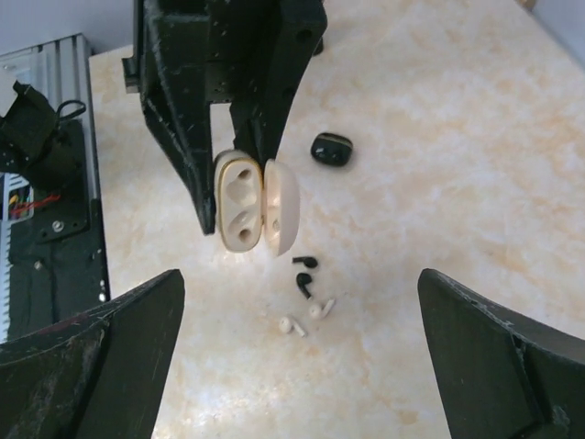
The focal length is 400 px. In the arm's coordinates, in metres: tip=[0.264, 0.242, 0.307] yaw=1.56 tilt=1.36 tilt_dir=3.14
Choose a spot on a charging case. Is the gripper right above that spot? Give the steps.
Charging case: pixel (256, 196)
Going straight down, the gripper lands at: (322, 378)
Error right in the picture ≈ -0.026 m
Error up in the picture ≈ 0.057 m
Picture right, in the arm's axes = (cos(yaw), sin(yaw)) = (cos(1.56), sin(1.56)) = (0.011, 1.000)
Picture up, in the arm's axes = (-sin(yaw), cos(yaw)) = (-1.000, 0.011)
Move = error right × picture right + error up × picture up = -0.026 × (0.011, 1.000) + 0.057 × (-1.000, 0.011) = (-0.057, -0.025) m
Target = tip + move = (0.264, 0.242) + (-0.057, -0.025) = (0.207, 0.217) m
Length of the move = √((-0.057)² + (-0.025)²) = 0.062 m
Lined up (within 0.02 m)? 0.062 ≥ 0.02, so no
